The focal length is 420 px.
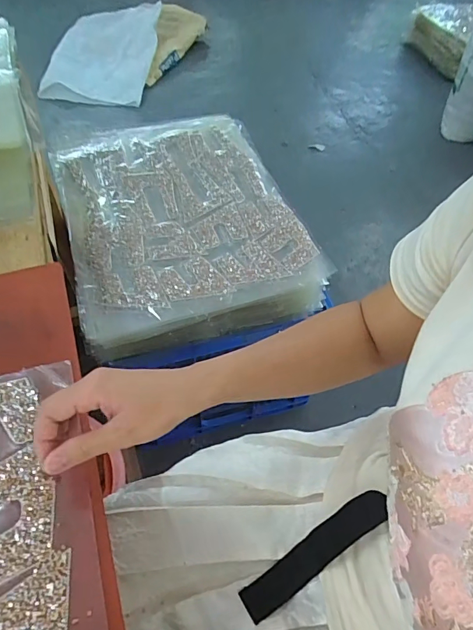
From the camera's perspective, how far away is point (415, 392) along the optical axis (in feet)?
0.911

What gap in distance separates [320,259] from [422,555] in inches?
22.28

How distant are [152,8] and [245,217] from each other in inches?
64.33

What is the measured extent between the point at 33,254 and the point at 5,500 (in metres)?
0.301

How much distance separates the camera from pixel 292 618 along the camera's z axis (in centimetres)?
40.8

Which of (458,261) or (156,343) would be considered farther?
(156,343)

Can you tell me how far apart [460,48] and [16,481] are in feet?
8.864

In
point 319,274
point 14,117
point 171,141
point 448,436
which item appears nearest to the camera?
point 448,436

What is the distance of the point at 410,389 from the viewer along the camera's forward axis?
28.3cm

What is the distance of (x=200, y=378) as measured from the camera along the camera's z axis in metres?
0.359

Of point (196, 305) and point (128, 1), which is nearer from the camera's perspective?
point (196, 305)

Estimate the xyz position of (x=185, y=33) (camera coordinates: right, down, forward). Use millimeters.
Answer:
(-230, -1269, 1913)

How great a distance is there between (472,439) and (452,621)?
0.094 m

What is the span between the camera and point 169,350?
0.774m

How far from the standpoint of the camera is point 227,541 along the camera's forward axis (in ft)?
1.428

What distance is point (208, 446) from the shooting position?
0.538 metres

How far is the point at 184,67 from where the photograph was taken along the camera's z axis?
1913 mm

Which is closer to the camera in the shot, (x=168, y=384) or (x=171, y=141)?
(x=168, y=384)

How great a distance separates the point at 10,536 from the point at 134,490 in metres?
0.156

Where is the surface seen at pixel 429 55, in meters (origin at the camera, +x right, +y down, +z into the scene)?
(1.022, -1.381, 2.254)

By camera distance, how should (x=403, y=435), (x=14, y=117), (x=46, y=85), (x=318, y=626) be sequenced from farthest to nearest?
1. (x=46, y=85)
2. (x=14, y=117)
3. (x=318, y=626)
4. (x=403, y=435)

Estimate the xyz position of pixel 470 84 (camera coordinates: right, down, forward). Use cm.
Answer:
(97.0, -95.5, 176.0)

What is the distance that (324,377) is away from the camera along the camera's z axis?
1.429 feet
